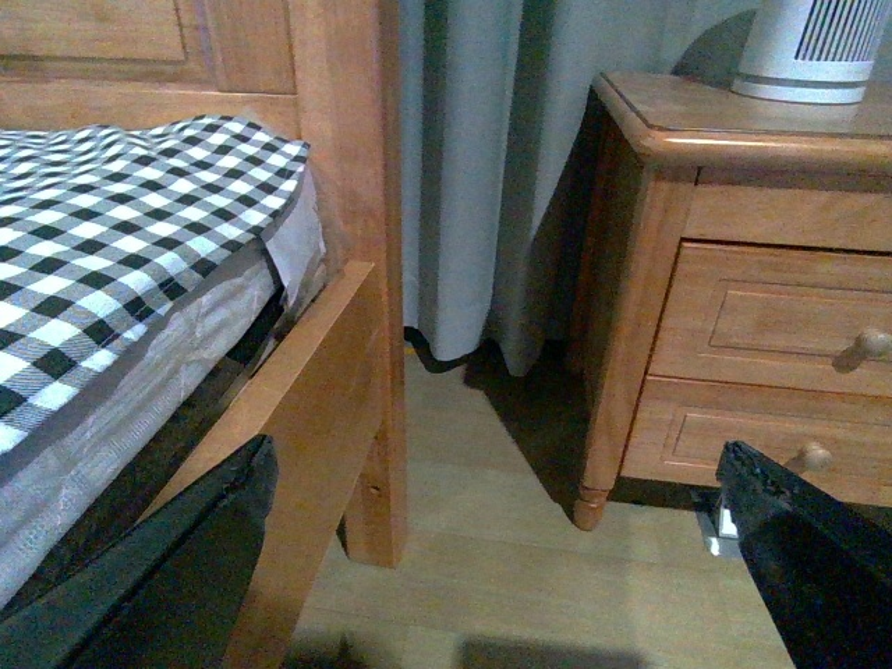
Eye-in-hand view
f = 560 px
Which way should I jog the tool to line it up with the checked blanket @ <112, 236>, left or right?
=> Confirmed: left.
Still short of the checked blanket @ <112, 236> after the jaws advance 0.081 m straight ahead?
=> Yes.
